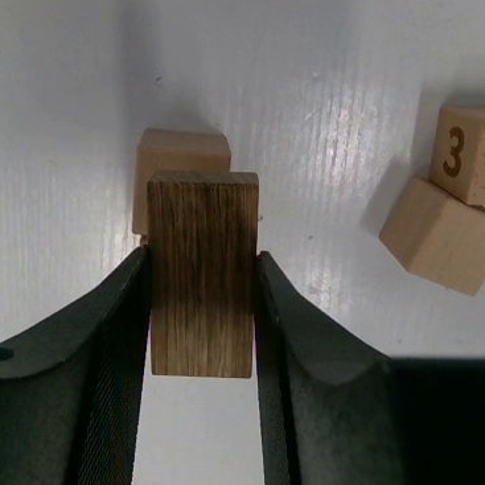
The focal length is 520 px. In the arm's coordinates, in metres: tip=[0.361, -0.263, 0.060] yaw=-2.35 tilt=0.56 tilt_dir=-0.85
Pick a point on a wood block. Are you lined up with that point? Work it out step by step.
Wood block: at (202, 272)
Where the gripper would land: (203, 260)
Offset right in the image: about 0.000 m
Offset up in the image: about 0.000 m
Image right, in the arm's axes = (cos(yaw), sin(yaw)) = (cos(-2.35), sin(-2.35)) = (-0.703, -0.711)
Image up, in the arm's axes = (-sin(yaw), cos(yaw)) = (0.711, -0.703)
Move = offset right * image right + offset up * image up = 0.000 * (-0.703, -0.711) + 0.000 * (0.711, -0.703) = (0.000, 0.000) m
Goal = tip + move = (0.361, -0.263) + (0.000, 0.000) = (0.361, -0.263) m
Distance to move = sqrt(0.000^2 + 0.000^2) = 0.000 m
Lined up (within 0.02 m)? 0.000 < 0.02, so yes
